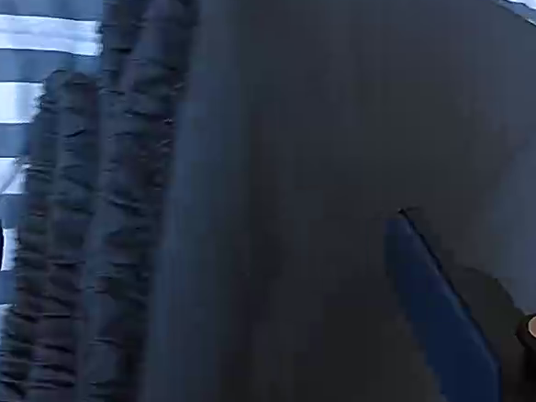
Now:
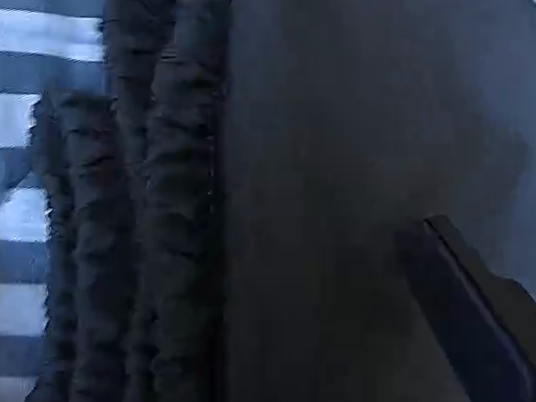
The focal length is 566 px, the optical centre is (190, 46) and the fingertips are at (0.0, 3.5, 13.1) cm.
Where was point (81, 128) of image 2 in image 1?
[71, 105]
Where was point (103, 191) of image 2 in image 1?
[80, 158]
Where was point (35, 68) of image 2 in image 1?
[49, 61]
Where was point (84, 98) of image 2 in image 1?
[81, 86]
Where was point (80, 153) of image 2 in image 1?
[67, 126]
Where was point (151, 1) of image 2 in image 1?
[136, 9]
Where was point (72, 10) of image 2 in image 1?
[78, 15]
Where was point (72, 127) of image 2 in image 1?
[65, 105]
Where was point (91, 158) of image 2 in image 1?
[75, 130]
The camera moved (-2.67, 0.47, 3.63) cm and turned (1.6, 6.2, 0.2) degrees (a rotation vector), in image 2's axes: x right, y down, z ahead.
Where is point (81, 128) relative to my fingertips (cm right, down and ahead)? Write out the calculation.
Match in image 1: (71, 105)
Lens distortion: small
Without the rotation = (71, 105) rotated by (-1.6, -6.2, -0.2) degrees = (5, 124)
Disparity in x = 5 - 81 = -76 px
Pixels from centre = 5 - 190 = -185 px
Depth = (focal length · move right - pixels from centre · move ahead) / disparity = (566 · (-2.67) - (-185) · 3.63) / (-76) = (-1511.22 - (-671.55)) / (-76) = -839.67 / (-76) = 11.0 cm
Right of the camera = (x - centre x) · depth / focal length = (81 - 190) · 11.0 / 566 = -2.1 cm
Down from the camera = (y - centre y) · depth / focal length = (128 - 46) · 11.0 / 566 = 1.6 cm
From the fingertips = (right, down, depth) - fingertips = (-2.1, 1.6, 11.0) - (0.0, 3.5, 13.1) = (-2.1, -1.9, -2.1) cm
Between the fingers? no
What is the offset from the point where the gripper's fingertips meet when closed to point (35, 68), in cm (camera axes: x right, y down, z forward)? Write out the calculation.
Match in image 1: (49, 61)
Lens distortion: small
Without the rotation = (49, 61) rotated by (-1.6, -6.2, -0.2) degrees = (-18, 78)
Disparity in x = -18 - 35 = -53 px
Pixels from centre = -18 - 190 = -208 px
Depth = (focal length · move right - pixels from centre · move ahead) / disparity = (566 · (-2.67) - (-208) · 3.63) / (-53) = (-1511.22 - (-755.04)) / (-53) = -756.18 / (-53) = 14.3 cm
Right of the camera = (x - centre x) · depth / focal length = (35 - 190) · 14.3 / 566 = -3.9 cm
Down from the camera = (y - centre y) · depth / focal length = (68 - 46) · 14.3 / 566 = 0.6 cm
From the fingertips = (right, down, depth) - fingertips = (-3.9, 0.6, 14.3) - (0.0, 3.5, 13.1) = (-3.9, -2.9, 1.2) cm
Between the fingers? no
